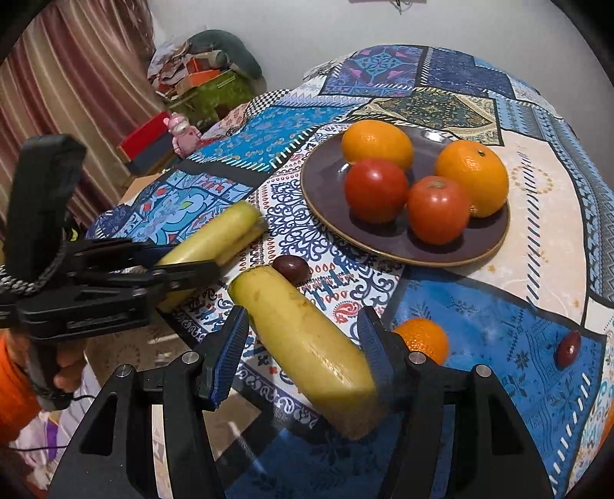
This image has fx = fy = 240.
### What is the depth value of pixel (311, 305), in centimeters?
11.8

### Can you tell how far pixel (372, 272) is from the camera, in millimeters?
154

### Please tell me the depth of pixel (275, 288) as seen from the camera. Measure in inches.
4.9

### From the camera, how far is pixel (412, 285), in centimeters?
14.3

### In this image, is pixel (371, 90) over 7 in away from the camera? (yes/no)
yes

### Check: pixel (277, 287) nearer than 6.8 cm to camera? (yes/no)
no

